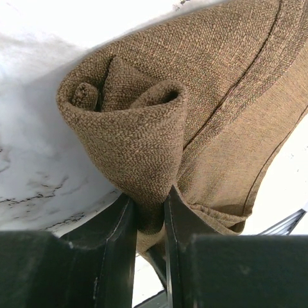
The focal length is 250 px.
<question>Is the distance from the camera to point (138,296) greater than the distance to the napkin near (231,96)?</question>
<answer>yes</answer>
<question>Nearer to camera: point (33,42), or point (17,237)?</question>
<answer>Point (17,237) is the nearer one.</answer>
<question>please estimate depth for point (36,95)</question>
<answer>It's roughly 8.8 centimetres from the lens.</answer>
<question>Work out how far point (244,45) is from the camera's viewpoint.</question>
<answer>I'd estimate 12.5 centimetres.</answer>
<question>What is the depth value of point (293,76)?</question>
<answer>That's 19.2 centimetres.</answer>
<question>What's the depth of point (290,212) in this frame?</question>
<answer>Maybe 57.2 centimetres.</answer>
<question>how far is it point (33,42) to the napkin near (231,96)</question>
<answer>About 10.3 centimetres, straight-line.</answer>
